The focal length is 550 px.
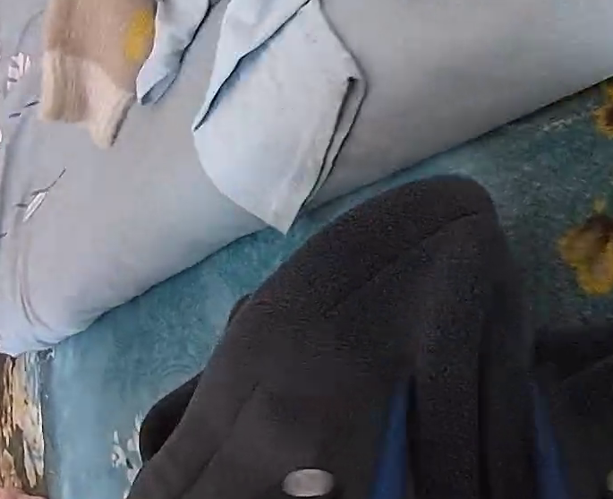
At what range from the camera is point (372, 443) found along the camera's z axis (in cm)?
9.3

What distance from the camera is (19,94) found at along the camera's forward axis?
0.64 metres

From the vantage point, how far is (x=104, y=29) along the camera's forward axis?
33.3cm

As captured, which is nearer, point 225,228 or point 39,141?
point 225,228

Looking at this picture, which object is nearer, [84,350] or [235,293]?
[235,293]

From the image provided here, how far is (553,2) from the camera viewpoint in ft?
0.42

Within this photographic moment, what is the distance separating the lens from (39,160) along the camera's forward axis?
1.818 feet

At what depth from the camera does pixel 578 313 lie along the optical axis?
142mm

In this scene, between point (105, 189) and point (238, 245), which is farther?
point (105, 189)

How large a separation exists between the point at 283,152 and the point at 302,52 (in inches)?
1.49

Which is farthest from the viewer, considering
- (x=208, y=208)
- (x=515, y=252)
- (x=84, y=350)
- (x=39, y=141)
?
(x=39, y=141)

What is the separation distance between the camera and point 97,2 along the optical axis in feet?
1.06

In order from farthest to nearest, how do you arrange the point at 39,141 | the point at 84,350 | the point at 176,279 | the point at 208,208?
the point at 39,141
the point at 84,350
the point at 176,279
the point at 208,208

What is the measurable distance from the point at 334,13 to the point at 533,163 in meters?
0.09

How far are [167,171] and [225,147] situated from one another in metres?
0.07

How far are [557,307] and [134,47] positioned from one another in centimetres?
30.8

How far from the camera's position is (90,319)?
0.44m

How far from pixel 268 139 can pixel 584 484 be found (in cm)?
16.8

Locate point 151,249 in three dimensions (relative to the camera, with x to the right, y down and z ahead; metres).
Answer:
(-0.093, 0.000, 0.318)

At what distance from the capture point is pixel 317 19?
191mm

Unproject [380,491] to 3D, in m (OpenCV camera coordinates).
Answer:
(0.010, 0.039, 0.082)

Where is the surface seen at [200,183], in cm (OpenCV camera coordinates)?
(-5.1, -3.0, 25.6)

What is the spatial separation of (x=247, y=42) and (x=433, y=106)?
0.09 metres
